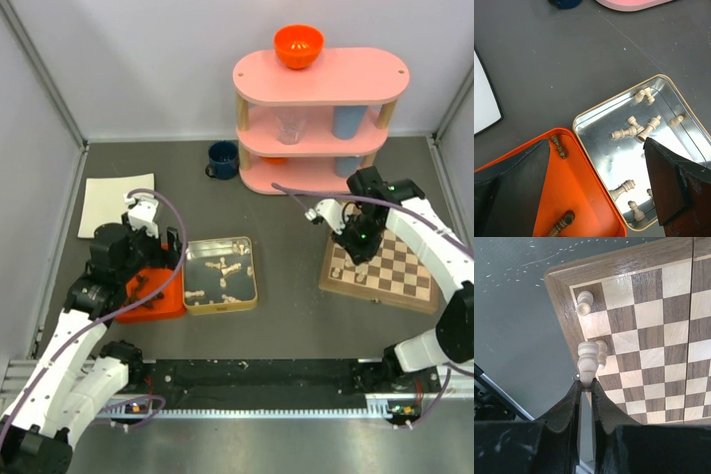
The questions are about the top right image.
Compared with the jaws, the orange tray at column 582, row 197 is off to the left.
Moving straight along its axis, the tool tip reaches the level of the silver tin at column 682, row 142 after 4.3 in.
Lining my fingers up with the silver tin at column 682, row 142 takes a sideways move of 6.1 in right.
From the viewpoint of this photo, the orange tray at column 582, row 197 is 12.1 in away.
